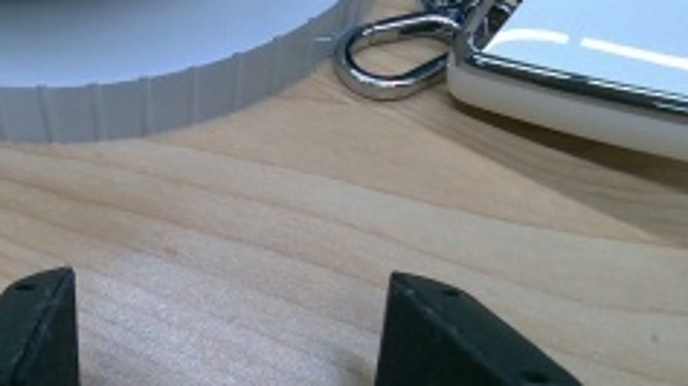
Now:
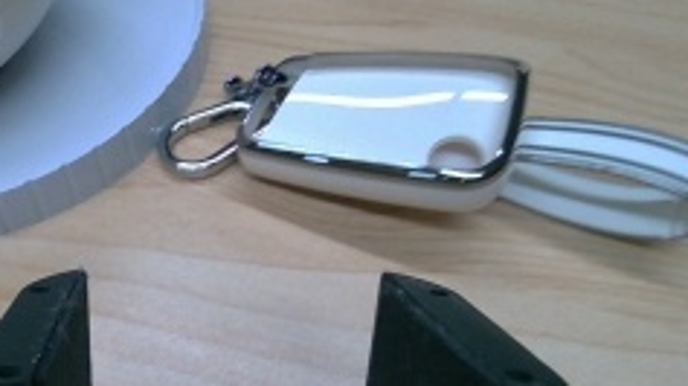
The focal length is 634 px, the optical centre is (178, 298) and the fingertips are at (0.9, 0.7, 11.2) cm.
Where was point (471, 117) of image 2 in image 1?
out of view
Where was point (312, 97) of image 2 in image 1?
[551, 11]
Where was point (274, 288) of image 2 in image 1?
[489, 243]
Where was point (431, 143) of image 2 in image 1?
out of view
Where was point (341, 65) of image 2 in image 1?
out of view
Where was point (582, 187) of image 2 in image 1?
out of view
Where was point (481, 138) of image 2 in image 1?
out of view
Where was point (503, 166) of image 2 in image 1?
out of view
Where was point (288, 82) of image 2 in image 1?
out of view
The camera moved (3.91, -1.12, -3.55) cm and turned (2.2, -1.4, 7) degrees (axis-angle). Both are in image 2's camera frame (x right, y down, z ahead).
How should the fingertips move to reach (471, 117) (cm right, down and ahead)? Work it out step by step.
In image 1: out of view, so can't triangulate
Estimated depth: about 14.9 cm
Right of the camera = (x - centre x) * depth / focal length = (471 - 178) * 14.9 / 634 = 6.9 cm
Down from the camera = (y - centre y) * depth / focal length = (117 - 298) * 14.9 / 634 = -4.3 cm
From the fingertips = (right, down, depth) - fingertips = (6.9, -4.3, 14.9) - (0.9, 0.7, 11.2) = (6.0, -5.0, 3.7) cm
Would closing now pinch that exact spot? no
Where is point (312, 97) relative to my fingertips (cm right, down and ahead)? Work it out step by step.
In image 1: (551, 11)
Lens distortion: small
With the camera's turn undone = (551, 11) rotated by (-2.2, 1.4, -7) degrees = (529, -8)
Parallax in x = 529 - 312 = 217 px
Pixels from centre = 529 - 178 = 351 px
Depth = (focal length * move right - pixels from centre * move ahead) / parallax = (634 * 3.91 - 351 * (-3.55)) / 217 = (2478.94 - (-1246.05)) / 217 = 3724.99 / 217 = 17.2 cm
Right of the camera = (x - centre x) * depth / focal length = (312 - 178) * 17.2 / 634 = 3.6 cm
Down from the camera = (y - centre y) * depth / focal length = (97 - 298) * 17.2 / 634 = -5.5 cm
From the fingertips = (right, down, depth) - fingertips = (3.6, -5.5, 17.2) - (0.9, 0.7, 11.2) = (2.7, -6.2, 6.0) cm
Would closing now pinch that exact spot? no
